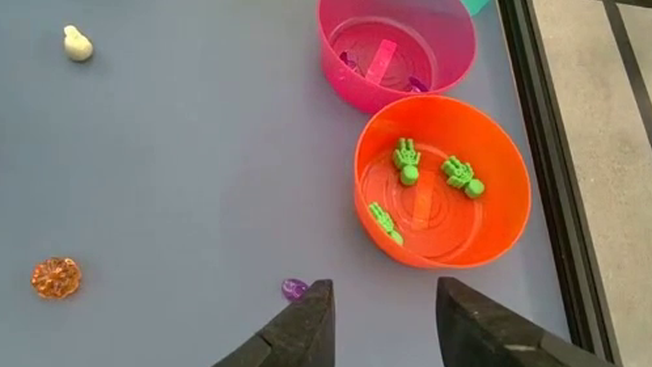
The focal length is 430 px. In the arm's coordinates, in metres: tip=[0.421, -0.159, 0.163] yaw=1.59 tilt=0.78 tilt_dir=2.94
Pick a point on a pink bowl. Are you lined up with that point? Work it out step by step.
Pink bowl: pixel (398, 41)
Going straight down, the gripper lands at: (303, 363)
Gap right in the picture ~ 0.065 m
Gap up in the picture ~ 0.253 m
Picture right, in the arm's axes = (cos(yaw), sin(yaw)) = (cos(1.59), sin(1.59)) = (-0.019, 1.000)
Picture up, in the arm's axes = (-sin(yaw), cos(yaw)) = (-1.000, -0.019)
Move = gap right * picture right + gap up * picture up = 0.065 * (-0.019, 1.000) + 0.253 * (-1.000, -0.019) = (-0.254, 0.060) m
New position = tip + move = (0.421, -0.159) + (-0.254, 0.060) = (0.167, -0.099) m
Distance to move = sqrt((-0.254)**2 + 0.060**2) = 0.261 m
Lined up (within 0.02 m)? 0.261 >= 0.02, so no
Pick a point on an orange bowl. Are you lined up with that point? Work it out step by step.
Orange bowl: pixel (458, 231)
Going straight down, the gripper lands at: (303, 363)
Gap right in the picture ~ 0.106 m
Gap up in the picture ~ 0.092 m
Picture right, in the arm's axes = (cos(yaw), sin(yaw)) = (cos(1.59), sin(1.59)) = (-0.019, 1.000)
Picture up, in the arm's axes = (-sin(yaw), cos(yaw)) = (-1.000, -0.019)
Move = gap right * picture right + gap up * picture up = 0.106 * (-0.019, 1.000) + 0.092 * (-1.000, -0.019) = (-0.094, 0.104) m
New position = tip + move = (0.421, -0.159) + (-0.094, 0.104) = (0.327, -0.055) m
Distance to move = sqrt((-0.094)**2 + 0.104**2) = 0.140 m
Lined up (within 0.02 m)? 0.140 >= 0.02, so no
